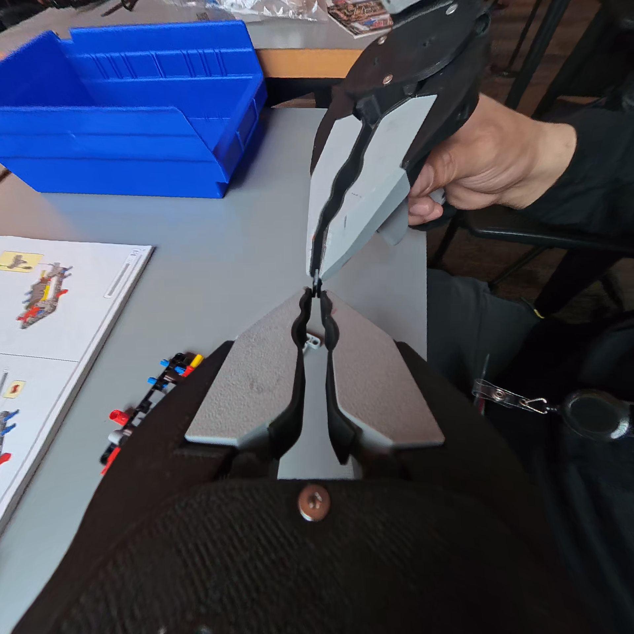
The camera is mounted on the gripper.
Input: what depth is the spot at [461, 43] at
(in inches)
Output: 5 inches
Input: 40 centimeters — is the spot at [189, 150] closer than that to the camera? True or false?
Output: true
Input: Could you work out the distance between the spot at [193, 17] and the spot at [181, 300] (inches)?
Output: 20 inches
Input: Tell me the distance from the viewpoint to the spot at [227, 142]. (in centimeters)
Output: 29 centimeters
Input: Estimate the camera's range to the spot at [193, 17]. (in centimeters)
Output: 42 centimeters
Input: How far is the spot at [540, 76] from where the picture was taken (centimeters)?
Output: 173 centimeters
